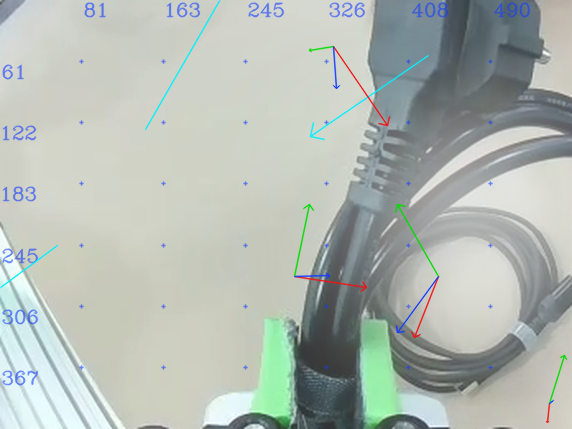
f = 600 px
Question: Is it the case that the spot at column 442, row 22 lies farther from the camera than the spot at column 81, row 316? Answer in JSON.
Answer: {"estimate": false}

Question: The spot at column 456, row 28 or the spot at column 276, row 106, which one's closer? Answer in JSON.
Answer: {"estimate": "spot at column 456, row 28"}

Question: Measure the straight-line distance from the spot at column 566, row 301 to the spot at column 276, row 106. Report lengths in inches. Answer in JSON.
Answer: {"estimate_in": 13.3}

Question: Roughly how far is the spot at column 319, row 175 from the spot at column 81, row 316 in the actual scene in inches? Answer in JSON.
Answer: {"estimate_in": 10.4}

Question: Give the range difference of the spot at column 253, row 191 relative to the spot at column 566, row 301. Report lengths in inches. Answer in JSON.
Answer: {"estimate_in": 6.9}

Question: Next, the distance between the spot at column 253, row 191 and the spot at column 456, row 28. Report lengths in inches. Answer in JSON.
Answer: {"estimate_in": 16.6}

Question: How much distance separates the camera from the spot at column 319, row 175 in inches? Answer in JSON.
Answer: {"estimate_in": 20.4}

